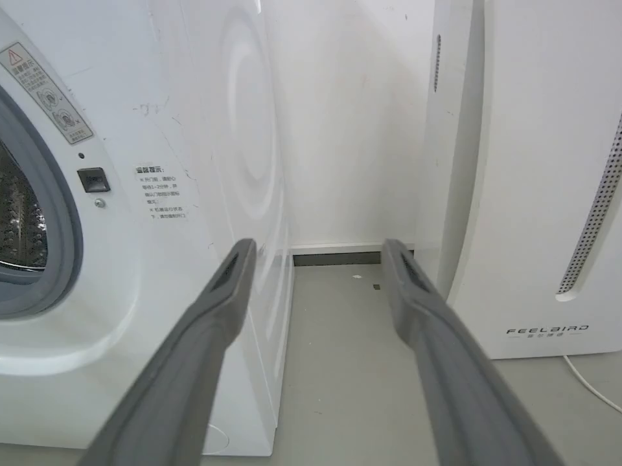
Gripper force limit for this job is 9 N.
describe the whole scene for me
A white front-loading washing machine stands on the left, and a white appliance with a perforated strip stands on the right. Between them is a gap with grey floor and a plain white surface behind. Two dark grey gripper fingers reach in from the bottom of the view.

Say the depth of the point at [347, 129]. [cm] A rough figure will do.
Around 74 centimetres.

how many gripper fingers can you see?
Two gripper fingers are visible.

In this image, is the white box machine at [547, 195] over 20 centimetres away from the camera? (Y/N)
Y

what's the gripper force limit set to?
The gripper force limit is 9 N.

How much farther than the spot at pixel [444, 373] is the spot at pixel [171, 185] from the camera, in cm? A rough figure will do.
Something like 19 centimetres.

Does the spot at pixel [227, 49] sit beyond the 20 centimetres mark from the camera? (Y/N)
Y

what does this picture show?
It shows a gripper's view of a gap between two white appliances on a grey floor.

